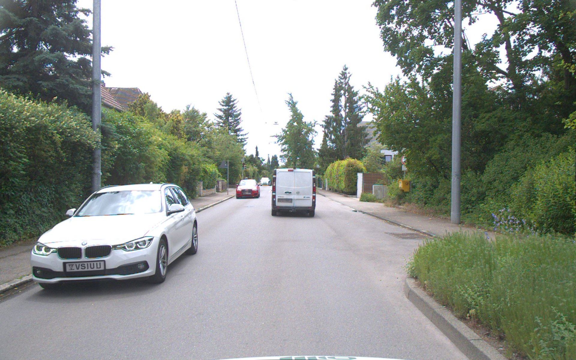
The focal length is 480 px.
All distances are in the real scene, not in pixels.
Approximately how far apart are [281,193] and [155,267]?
484 inches

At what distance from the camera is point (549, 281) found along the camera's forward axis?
428 cm

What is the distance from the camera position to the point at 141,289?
22.5 feet

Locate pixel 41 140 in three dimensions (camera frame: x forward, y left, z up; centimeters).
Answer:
(1158, 601, 83)

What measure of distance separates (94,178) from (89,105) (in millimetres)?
2154

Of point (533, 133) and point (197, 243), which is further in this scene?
point (533, 133)

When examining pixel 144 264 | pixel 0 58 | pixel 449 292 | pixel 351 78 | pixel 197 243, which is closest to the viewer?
pixel 449 292

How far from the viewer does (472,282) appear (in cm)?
490

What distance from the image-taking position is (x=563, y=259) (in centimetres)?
508

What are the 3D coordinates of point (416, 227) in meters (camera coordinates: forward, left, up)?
(15.74, -4.04, -1.56)

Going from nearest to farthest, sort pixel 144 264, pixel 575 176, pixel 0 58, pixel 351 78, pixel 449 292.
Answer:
pixel 449 292 < pixel 144 264 < pixel 575 176 < pixel 0 58 < pixel 351 78

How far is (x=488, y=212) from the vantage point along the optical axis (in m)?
14.7

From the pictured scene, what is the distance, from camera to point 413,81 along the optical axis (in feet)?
76.0

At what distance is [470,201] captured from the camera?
55.2 feet

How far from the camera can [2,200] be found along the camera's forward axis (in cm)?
1054

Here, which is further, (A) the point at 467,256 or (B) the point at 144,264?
(B) the point at 144,264

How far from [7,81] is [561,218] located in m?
15.1

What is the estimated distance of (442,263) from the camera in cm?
591

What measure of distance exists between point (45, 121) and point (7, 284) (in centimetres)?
525

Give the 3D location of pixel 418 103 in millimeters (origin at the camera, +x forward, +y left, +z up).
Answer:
(20522, -5321, 2957)

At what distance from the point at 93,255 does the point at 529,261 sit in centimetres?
575

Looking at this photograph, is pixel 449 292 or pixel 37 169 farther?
pixel 37 169

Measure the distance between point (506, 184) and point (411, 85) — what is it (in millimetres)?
9774
